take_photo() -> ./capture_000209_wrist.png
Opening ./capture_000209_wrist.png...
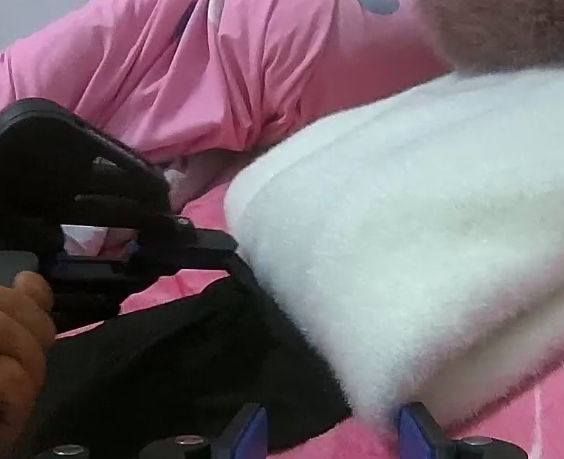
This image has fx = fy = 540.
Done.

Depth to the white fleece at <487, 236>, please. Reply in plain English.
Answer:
I'd say 16.0 cm.
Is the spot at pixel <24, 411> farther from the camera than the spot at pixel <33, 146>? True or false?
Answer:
false
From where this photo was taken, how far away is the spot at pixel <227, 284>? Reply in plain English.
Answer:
I'd estimate 31.9 cm.
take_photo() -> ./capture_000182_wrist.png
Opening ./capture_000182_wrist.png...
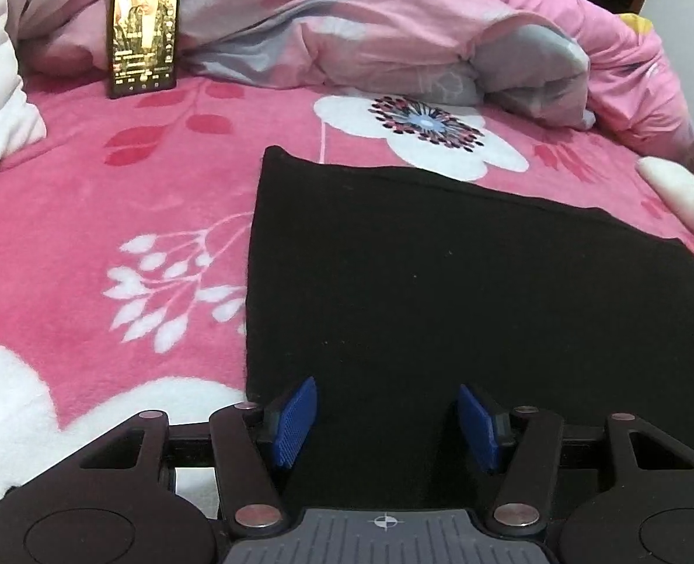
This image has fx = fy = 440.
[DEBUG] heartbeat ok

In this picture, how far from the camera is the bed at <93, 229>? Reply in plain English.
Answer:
Estimated at 20.7 cm.
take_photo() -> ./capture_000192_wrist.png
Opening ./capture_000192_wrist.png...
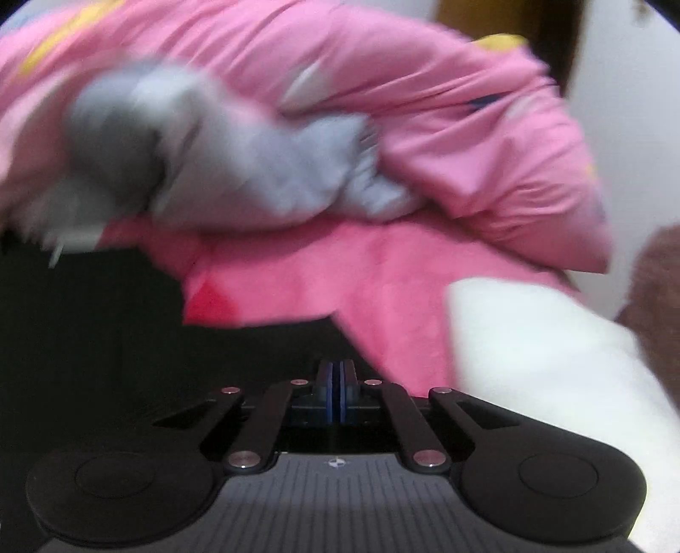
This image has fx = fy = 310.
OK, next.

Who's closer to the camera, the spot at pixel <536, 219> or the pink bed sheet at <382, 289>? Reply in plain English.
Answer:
Should be the pink bed sheet at <382, 289>.
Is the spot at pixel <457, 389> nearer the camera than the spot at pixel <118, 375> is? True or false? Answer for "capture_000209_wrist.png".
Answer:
true
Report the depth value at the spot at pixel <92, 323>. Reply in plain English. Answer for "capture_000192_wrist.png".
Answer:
Maybe 15.5 cm.
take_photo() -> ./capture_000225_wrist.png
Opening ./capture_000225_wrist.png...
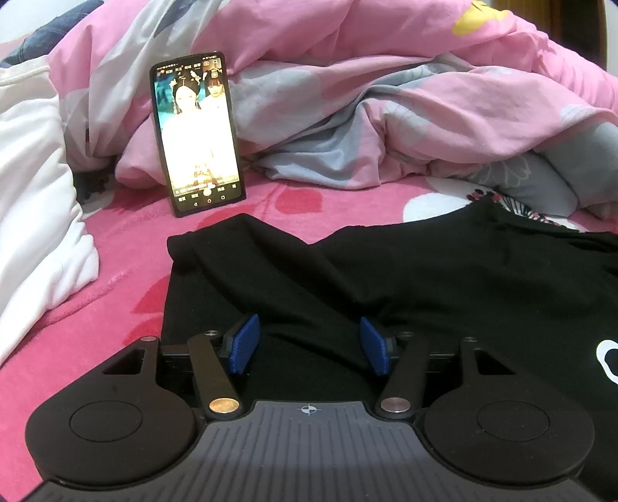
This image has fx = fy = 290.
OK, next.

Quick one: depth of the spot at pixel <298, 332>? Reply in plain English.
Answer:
Approximately 13.6 cm.
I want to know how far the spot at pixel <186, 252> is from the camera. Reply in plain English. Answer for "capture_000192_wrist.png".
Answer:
23.4 cm.
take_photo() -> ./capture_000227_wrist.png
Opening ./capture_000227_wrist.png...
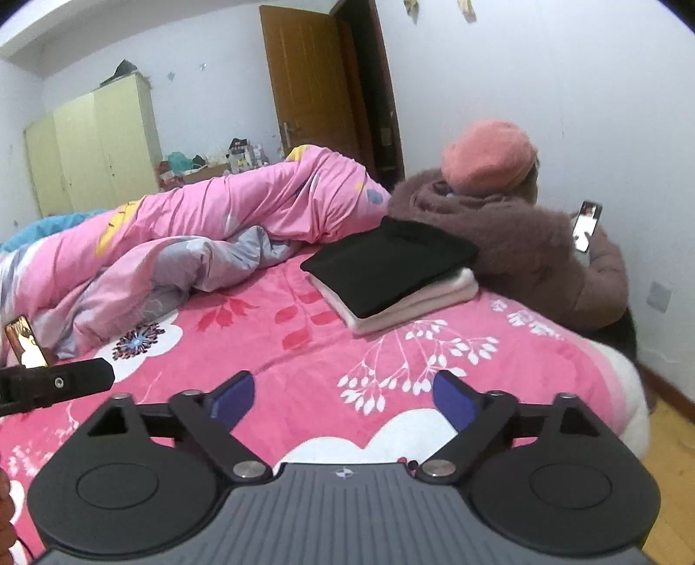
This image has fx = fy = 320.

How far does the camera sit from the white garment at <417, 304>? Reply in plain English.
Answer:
46.7 cm from the camera.
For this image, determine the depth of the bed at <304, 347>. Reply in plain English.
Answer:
Somewhere near 46.1 cm.
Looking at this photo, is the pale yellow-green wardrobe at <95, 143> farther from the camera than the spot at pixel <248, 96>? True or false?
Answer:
false
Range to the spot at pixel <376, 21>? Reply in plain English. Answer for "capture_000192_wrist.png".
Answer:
22.7 cm.
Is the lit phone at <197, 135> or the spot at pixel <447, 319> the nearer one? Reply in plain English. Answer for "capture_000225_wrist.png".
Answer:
The spot at pixel <447, 319>.
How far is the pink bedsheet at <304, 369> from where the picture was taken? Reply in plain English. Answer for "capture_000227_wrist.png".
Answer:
41.7 cm from the camera.
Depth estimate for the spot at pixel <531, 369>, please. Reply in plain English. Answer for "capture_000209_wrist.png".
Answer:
About 15.1 cm from the camera.
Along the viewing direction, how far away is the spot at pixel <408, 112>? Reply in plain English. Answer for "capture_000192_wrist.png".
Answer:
Approximately 28.1 cm.
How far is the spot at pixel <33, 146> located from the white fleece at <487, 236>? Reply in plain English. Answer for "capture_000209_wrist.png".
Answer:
Best guess: 15.9 cm.
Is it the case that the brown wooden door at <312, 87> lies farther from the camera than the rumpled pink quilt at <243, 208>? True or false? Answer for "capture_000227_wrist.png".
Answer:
true
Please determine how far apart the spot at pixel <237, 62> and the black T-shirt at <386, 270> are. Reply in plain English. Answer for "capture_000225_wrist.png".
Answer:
That's roughly 22.9 cm.
